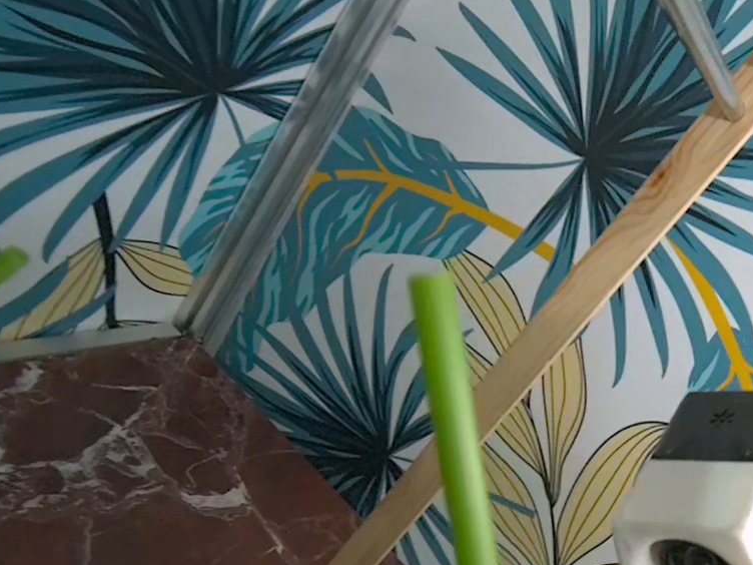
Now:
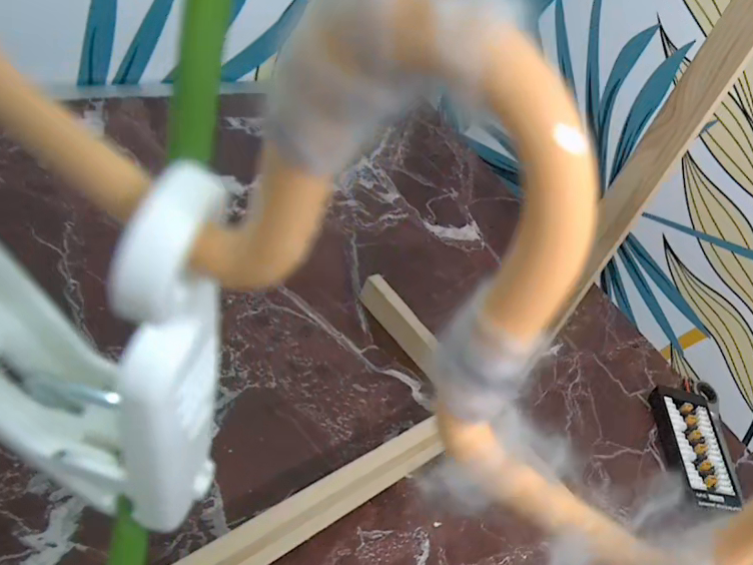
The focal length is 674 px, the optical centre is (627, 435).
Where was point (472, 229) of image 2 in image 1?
[238, 493]
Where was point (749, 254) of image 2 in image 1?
[526, 512]
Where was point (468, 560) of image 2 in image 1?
out of view
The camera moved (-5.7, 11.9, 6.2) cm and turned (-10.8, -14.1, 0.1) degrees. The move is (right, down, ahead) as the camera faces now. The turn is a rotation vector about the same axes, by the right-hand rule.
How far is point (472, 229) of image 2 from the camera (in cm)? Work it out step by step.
Same point in image 1: (238, 493)
Lens distortion: small, but non-square pixels can throw off triangulation
Estimated depth ~ 70.4 cm
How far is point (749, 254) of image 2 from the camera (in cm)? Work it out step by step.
Same point in image 1: (526, 512)
Lens distortion: small, but non-square pixels can throw off triangulation
Estimated depth ~ 73.8 cm
